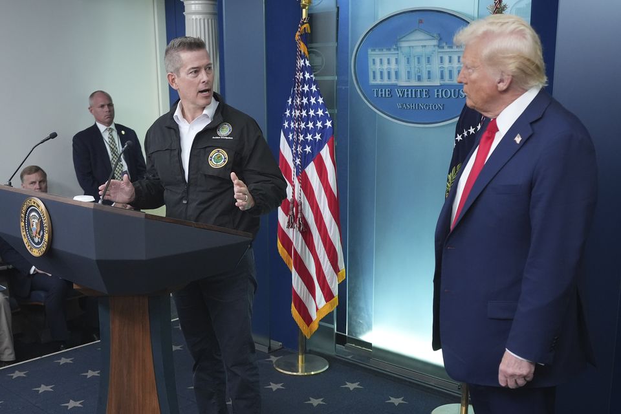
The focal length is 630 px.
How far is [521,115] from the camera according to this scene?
1.61 metres

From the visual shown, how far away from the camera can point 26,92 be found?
4.86 m

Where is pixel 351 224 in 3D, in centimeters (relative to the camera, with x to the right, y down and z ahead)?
(24, 10, 364)

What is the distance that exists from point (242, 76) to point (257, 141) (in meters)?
1.41

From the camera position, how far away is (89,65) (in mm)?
5234

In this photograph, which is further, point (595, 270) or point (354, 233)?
point (354, 233)

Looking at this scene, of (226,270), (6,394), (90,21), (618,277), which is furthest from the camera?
(90,21)

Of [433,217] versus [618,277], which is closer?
[618,277]

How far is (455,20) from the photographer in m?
3.02

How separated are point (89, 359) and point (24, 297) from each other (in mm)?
790

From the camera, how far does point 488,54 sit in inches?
63.5

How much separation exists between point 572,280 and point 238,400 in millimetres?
1393

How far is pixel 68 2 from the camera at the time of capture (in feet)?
16.6

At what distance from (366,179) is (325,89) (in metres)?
0.57

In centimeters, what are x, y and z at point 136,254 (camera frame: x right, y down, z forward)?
(-45, 12, 164)

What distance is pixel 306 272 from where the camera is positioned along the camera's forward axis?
11.3ft

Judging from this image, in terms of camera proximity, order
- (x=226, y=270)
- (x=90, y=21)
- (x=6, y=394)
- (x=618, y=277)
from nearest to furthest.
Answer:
(x=226, y=270)
(x=618, y=277)
(x=6, y=394)
(x=90, y=21)

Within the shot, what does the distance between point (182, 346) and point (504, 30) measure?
9.68 ft

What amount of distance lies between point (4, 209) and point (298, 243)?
170 centimetres

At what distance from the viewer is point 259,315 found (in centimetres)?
387

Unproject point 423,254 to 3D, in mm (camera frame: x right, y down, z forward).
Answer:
(606, 255, 3363)

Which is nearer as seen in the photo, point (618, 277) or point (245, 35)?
point (618, 277)

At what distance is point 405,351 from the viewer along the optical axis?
3.50 m
